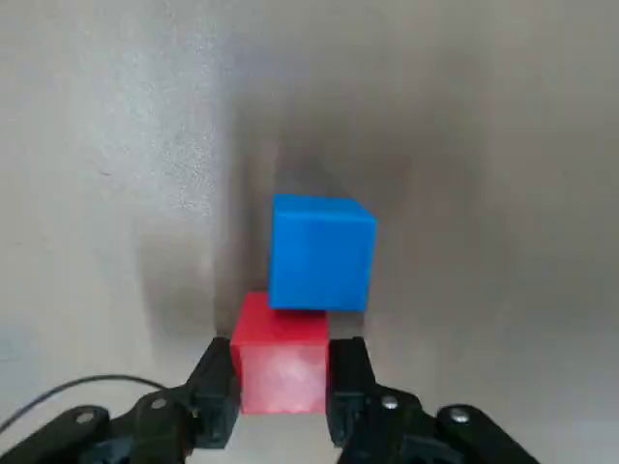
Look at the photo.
Camera-to-blue magnetic block at column 319, row 253 range? Give it in centimeters.
12.6 cm
Which is at less depth: the surface at column 280, row 401 or the surface at column 503, row 370?
the surface at column 280, row 401
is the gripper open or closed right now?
partly open, closed around something
What distance separates the red magnetic block at column 281, row 364 from the camera? Give it in centimeters.
12.3 cm
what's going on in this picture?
a black two-fingered gripper has a red block between its fingers, right next to a blue block on a plain greyish surface.
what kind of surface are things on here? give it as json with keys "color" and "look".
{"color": "greyish beige", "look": "plain, smooth and slightly shiny"}
